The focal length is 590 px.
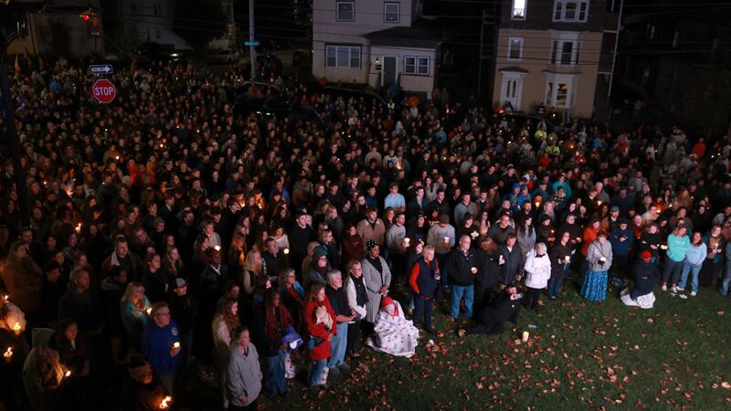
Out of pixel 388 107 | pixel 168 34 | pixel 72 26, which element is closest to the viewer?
pixel 388 107

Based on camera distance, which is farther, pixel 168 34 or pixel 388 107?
pixel 168 34

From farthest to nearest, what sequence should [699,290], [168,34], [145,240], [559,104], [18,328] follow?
[168,34]
[559,104]
[699,290]
[145,240]
[18,328]

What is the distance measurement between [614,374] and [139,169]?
1047 cm

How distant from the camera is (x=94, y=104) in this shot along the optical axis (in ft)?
67.7

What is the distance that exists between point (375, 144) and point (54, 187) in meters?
8.25

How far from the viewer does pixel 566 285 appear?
1212 centimetres

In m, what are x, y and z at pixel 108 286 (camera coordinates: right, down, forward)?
(-3.49, 1.10, 7.96)

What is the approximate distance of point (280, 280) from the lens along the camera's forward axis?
8.29 m

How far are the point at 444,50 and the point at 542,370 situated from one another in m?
36.1

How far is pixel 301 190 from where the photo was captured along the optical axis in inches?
509

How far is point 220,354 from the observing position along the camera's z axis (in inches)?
285

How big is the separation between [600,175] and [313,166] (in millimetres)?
7588

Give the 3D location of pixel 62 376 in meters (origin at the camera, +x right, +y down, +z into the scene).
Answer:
(-3.23, 1.83, 6.25)

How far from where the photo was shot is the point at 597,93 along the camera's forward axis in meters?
33.8

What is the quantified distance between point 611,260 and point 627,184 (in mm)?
4058

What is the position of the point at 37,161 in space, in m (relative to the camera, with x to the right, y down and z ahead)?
(-7.80, -1.05, 13.94)

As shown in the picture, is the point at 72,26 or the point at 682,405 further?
the point at 72,26

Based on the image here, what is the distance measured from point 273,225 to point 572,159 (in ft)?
32.7

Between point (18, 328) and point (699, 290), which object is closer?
point (18, 328)

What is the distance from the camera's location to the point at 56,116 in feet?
57.4

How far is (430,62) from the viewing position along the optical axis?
109ft

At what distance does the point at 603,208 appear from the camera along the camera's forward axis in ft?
40.6
